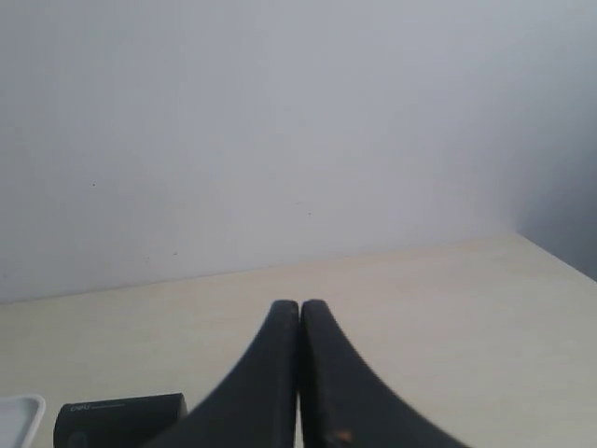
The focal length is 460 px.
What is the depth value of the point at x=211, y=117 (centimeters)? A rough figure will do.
68 centimeters

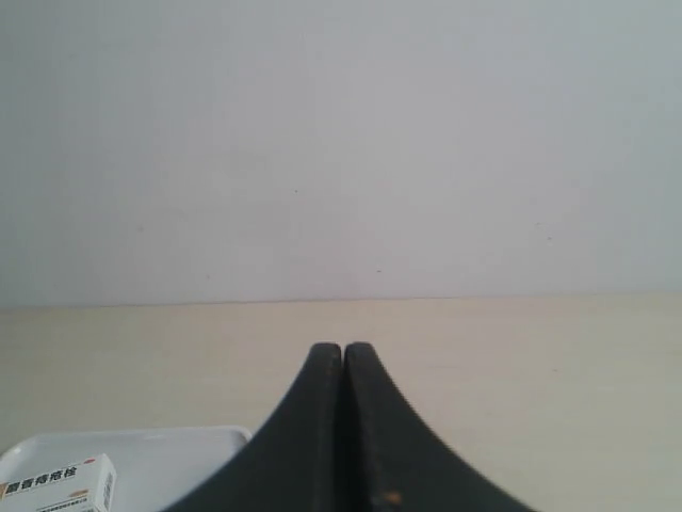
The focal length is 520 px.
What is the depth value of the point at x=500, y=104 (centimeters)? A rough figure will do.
62 centimeters

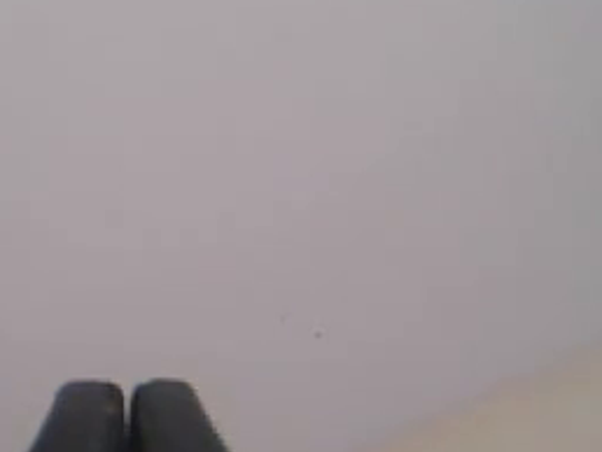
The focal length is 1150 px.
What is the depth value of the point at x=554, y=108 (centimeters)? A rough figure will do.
75 centimeters

